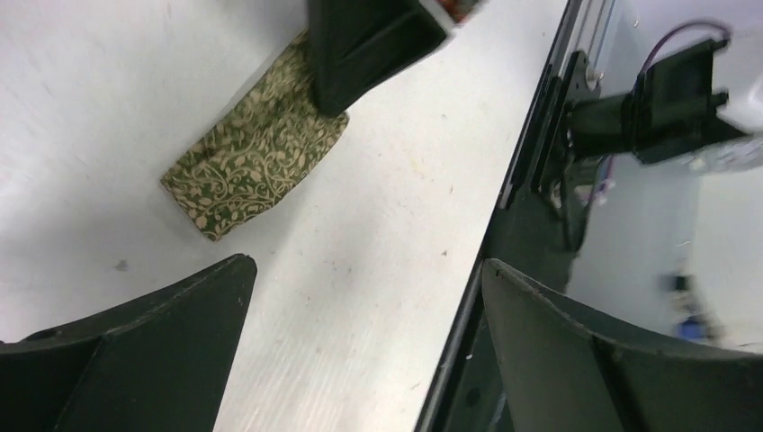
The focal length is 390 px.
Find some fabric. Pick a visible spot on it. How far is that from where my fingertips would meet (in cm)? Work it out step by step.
Where the fingertips would meet: at (365, 265), depth ≈ 14.9 cm
Fabric: at (271, 139), depth ≈ 20.5 cm
Ahead = object depth − fingertip depth = 20.5 − 14.9 = 5.6 cm
Right of the fingertips ≈ -5.2 cm
Down from the fingertips ≈ -5.9 cm
Distance = √(ahead² + right² + down²) = √(5.6² + (-5.2)² + (-5.9)²) = 9.7 cm
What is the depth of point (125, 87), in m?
0.170
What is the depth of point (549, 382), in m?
0.089
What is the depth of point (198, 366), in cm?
10.5
